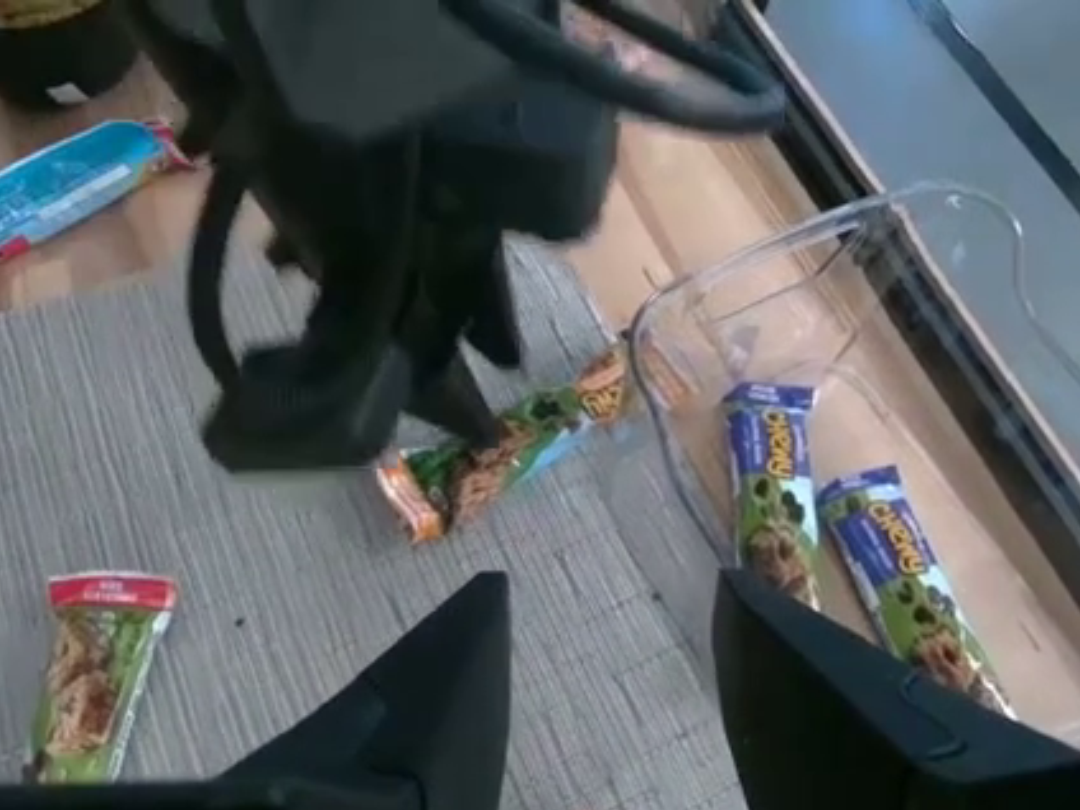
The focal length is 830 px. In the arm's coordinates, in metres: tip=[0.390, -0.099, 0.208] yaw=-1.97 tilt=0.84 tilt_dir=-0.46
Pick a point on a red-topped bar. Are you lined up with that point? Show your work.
Red-topped bar: pixel (100, 668)
Going straight down, the gripper lands at: (517, 787)
Offset right in the image ≈ -0.149 m
Offset up in the image ≈ 0.034 m
Image right, in the arm's axes = (cos(yaw), sin(yaw)) = (cos(-1.97), sin(-1.97)) = (-0.389, -0.921)
Image up, in the arm's axes = (-sin(yaw), cos(yaw)) = (0.921, -0.389)
Move = offset right × image right + offset up × image up = -0.149 × (-0.389, -0.921) + 0.034 × (0.921, -0.389) = (0.089, 0.124) m
Goal = tip + move = (0.390, -0.099) + (0.089, 0.124) = (0.479, 0.025) m
Distance to move = √(0.089² + 0.124²) = 0.153 m
Lined up (within 0.02 m)? 0.153 ≥ 0.02, so no
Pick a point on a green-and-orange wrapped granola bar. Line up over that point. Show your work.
Green-and-orange wrapped granola bar: pixel (508, 447)
Going straight down, the gripper lands at: (517, 787)
Offset right in the image ≈ -0.007 m
Offset up in the image ≈ 0.130 m
Image right, in the arm's axes = (cos(yaw), sin(yaw)) = (cos(-1.97), sin(-1.97)) = (-0.389, -0.921)
Image up, in the arm's axes = (-sin(yaw), cos(yaw)) = (0.921, -0.389)
Move = offset right × image right + offset up × image up = -0.007 × (-0.389, -0.921) + 0.130 × (0.921, -0.389) = (0.122, -0.044) m
Goal = tip + move = (0.390, -0.099) + (0.122, -0.044) = (0.512, -0.143) m
Distance to move = √(0.122² + (-0.044)²) = 0.130 m
Lined up to begin with (within 0.02 m)? 0.130 ≥ 0.02, so no
